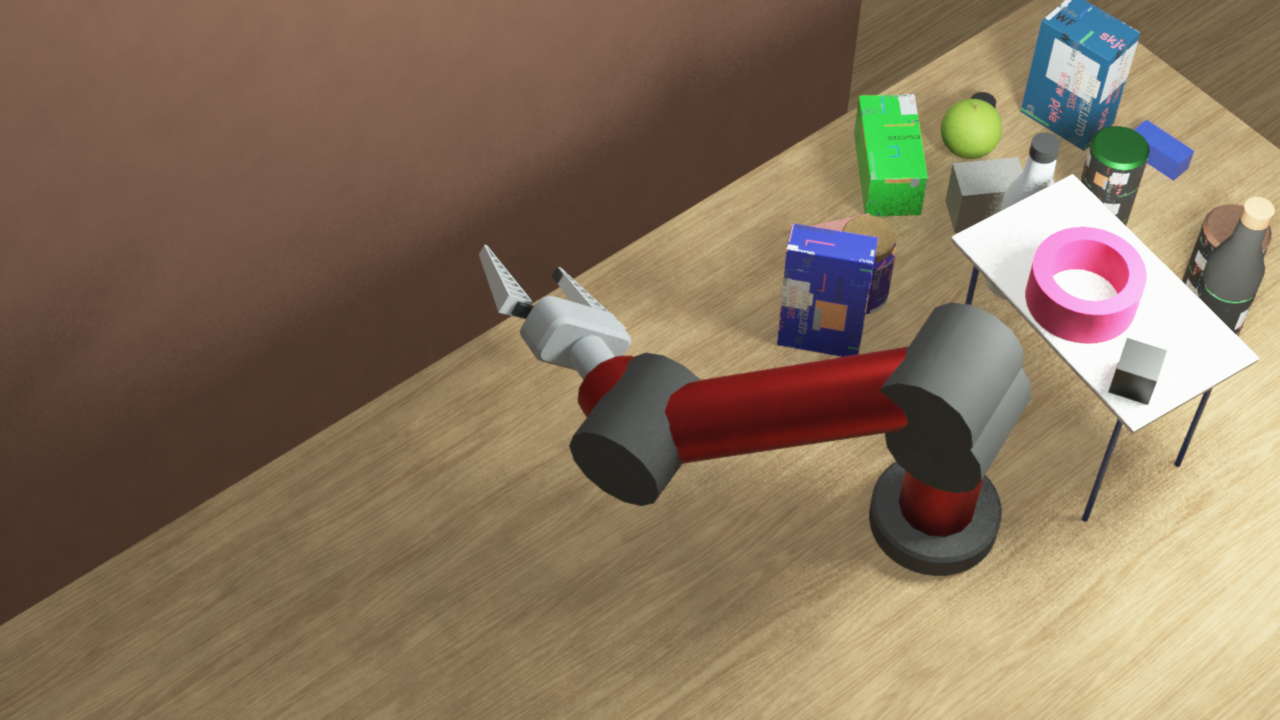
camera depth of the point at column 1021, row 0 = 11.2 feet.
camera depth of the block located at column 1165, row 151 = 7.5 feet.
camera depth of the point at column 1097, row 13 = 7.4 feet.
camera depth of the box located at column 1079, row 71 = 7.4 feet.
camera depth of the point at column 1028, row 238 = 6.4 feet.
camera depth of the point at column 944, row 629 = 6.4 feet.
distance from the box located at column 1079, row 71 to the block located at column 1165, row 151 = 0.5 feet.
